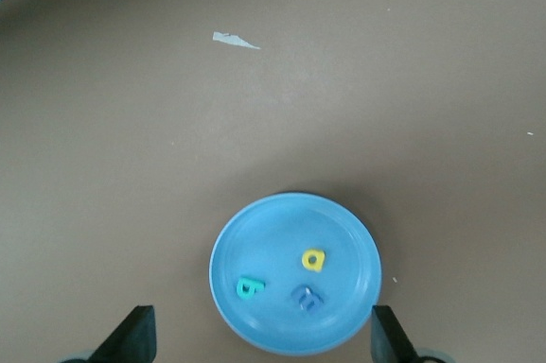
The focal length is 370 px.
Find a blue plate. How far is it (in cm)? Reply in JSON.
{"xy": [290, 307], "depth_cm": 44.6}
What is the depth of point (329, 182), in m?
0.430
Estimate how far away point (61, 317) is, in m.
0.461
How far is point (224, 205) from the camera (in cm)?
43.7
